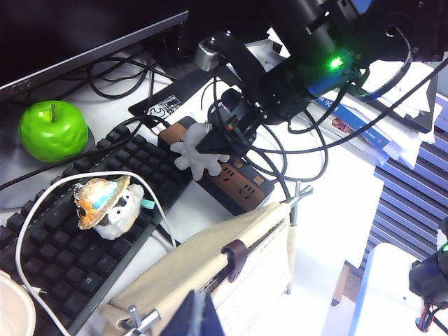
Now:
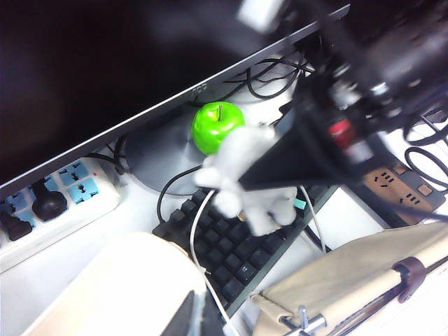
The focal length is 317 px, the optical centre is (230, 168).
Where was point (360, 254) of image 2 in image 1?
[201, 244]
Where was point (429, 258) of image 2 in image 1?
[251, 238]
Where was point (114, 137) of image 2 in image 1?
out of view
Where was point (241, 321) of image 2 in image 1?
[89, 334]
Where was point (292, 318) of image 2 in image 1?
[131, 320]
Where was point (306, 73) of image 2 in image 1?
[155, 75]
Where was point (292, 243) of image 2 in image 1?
[144, 244]
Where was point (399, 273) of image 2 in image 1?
[226, 256]
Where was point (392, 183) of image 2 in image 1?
[232, 177]
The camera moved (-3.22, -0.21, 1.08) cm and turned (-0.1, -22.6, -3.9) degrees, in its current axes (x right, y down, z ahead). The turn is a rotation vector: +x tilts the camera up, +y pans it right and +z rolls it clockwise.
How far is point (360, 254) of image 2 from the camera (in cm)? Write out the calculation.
Match in image 1: (201, 244)
Lens distortion: small
With the camera's turn undone = (201, 244) rotated by (0.1, 22.6, 3.9) degrees = (324, 249)
Disparity in x = 324 − 360 = -36 px
Pixels from centre = 324 − 230 = 94 px
Depth = (focal length × move right − pixels from centre × move ahead) / disparity = (317 × (-3.22) − 94 × 1.08) / (-36) = (-1020.74 − 101.52) / (-36) = -1122.26 / (-36) = 31.2 cm
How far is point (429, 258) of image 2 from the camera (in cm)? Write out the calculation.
Match in image 1: (251, 238)
Lens distortion: small
With the camera's turn undone = (251, 238) rotated by (0.1, 22.6, 3.9) degrees = (381, 251)
Disparity in x = 381 − 429 = -48 px
Pixels from centre = 381 − 230 = 151 px
Depth = (focal length × move right − pixels from centre × move ahead) / disparity = (317 × (-3.22) − 151 × 1.08) / (-48) = (-1020.74 − 163.08) / (-48) = -1183.82 / (-48) = 24.7 cm
